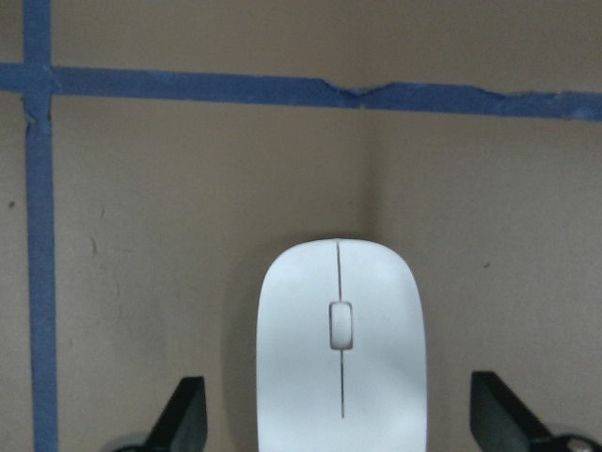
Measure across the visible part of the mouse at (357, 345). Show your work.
Physical size ≈ 5.6 cm
Edges: (256, 345), (424, 345)
Size in the image = 424 - 256 = 168 px
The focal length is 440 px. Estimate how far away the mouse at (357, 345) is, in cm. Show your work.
Depth = focal length * physical size / size in the image = 440 * 5.6 / 168 = 14.7 cm
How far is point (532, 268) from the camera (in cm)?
16.6
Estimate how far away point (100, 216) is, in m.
0.16
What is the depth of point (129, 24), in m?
0.15
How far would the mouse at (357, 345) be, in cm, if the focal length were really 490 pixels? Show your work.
Depth = focal length * physical size / size in the image = 490 * 5.6 / 168 = 16.3 cm
